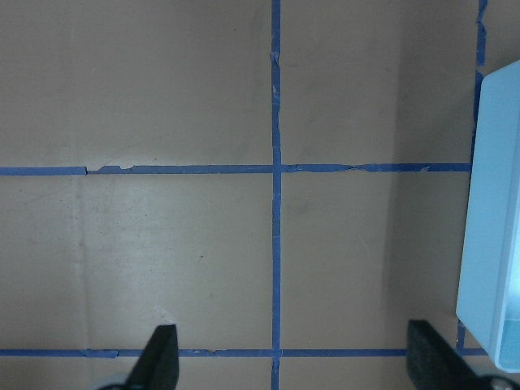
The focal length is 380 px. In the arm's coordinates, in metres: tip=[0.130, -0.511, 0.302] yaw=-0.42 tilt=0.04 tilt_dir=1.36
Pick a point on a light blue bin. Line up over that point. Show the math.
Light blue bin: at (488, 304)
Spot straight below the gripper: (274, 224)
Gap right in the image ~ 0.223 m
Gap up in the image ~ -0.081 m
Image right, in the arm's axes = (cos(yaw), sin(yaw)) = (cos(-0.42), sin(-0.42)) = (0.913, -0.408)
Image up, in the arm's axes = (-sin(yaw), cos(yaw)) = (0.408, 0.913)
Move = gap right * image right + gap up * image up = 0.223 * (0.913, -0.408) + (-0.081) * (0.408, 0.913) = (0.171, -0.165) m
New position = tip + move = (0.130, -0.511) + (0.171, -0.165) = (0.301, -0.676) m
Distance to move = sqrt(0.171**2 + (-0.165)**2) = 0.238 m
Lined up before the move (within 0.02 m)? 0.238 >= 0.02, so no
